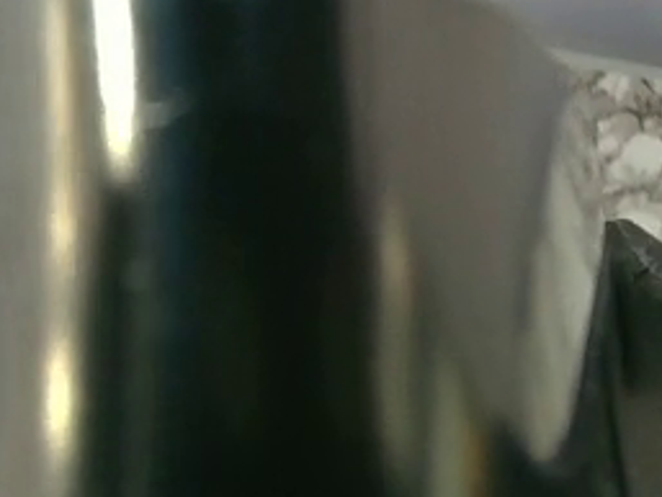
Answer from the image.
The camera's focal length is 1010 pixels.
the surface at (212, 336) range from camera: 87mm
Euclidean distance the surface at (264, 140) to the surface at (212, 336): 18mm
3D distance between the surface at (176, 310) and the surface at (86, 336): 8mm
the surface at (264, 140) z-depth: 91mm
